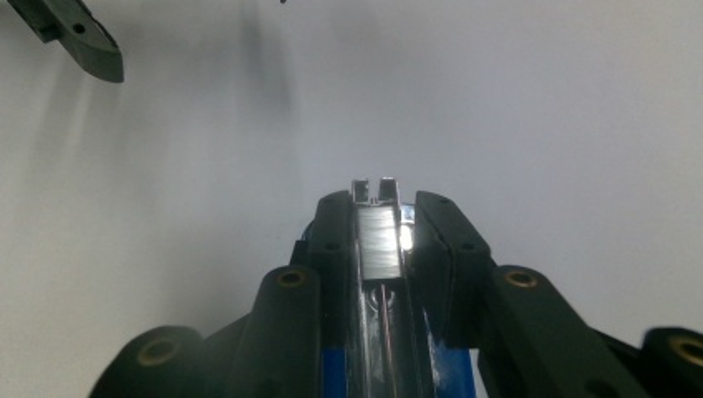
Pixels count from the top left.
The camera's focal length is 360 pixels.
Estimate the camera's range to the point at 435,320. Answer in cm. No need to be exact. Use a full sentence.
In camera coordinates, the point at 435,320 has a depth of 8 centimeters.

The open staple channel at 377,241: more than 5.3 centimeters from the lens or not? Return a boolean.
True

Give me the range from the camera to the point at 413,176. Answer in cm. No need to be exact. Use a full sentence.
The point at 413,176 has a depth from the camera of 17 centimeters.

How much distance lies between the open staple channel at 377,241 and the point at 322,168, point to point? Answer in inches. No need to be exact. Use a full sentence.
The Euclidean distance from the open staple channel at 377,241 to the point at 322,168 measures 3 inches.

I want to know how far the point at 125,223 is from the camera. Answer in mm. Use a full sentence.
The point at 125,223 appears at a camera distance of 159 millimeters.

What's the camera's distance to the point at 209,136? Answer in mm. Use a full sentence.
The distance between the lens and the point at 209,136 is 184 millimeters.

